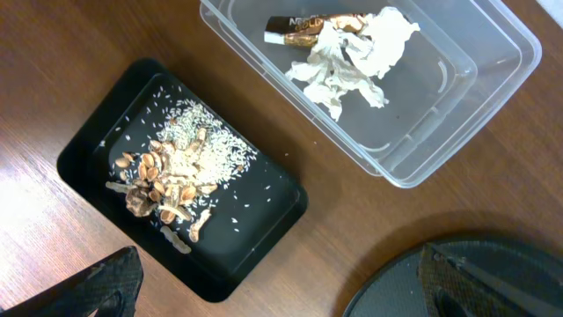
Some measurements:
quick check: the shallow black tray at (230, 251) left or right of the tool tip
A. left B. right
A
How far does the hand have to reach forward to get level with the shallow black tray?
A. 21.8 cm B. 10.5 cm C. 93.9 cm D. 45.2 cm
A
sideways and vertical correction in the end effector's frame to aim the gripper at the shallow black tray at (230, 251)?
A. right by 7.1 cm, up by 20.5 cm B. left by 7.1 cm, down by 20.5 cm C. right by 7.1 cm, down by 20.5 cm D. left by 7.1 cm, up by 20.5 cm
B
